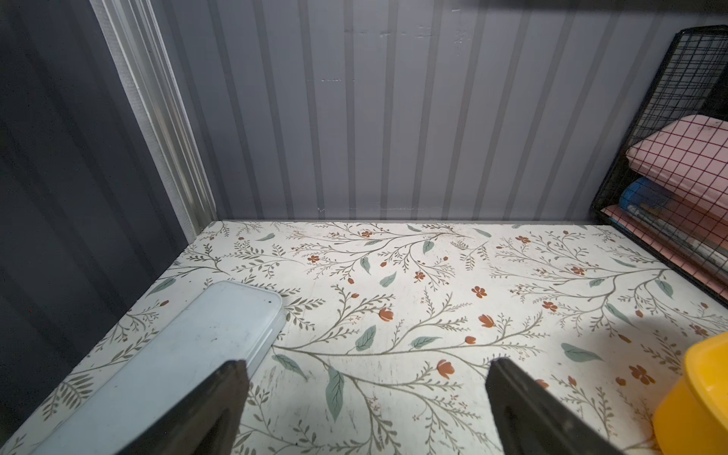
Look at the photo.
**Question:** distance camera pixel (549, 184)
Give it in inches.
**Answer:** 17.1

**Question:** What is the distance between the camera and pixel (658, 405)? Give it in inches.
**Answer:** 8.0

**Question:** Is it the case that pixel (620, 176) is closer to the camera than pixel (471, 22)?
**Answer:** No.

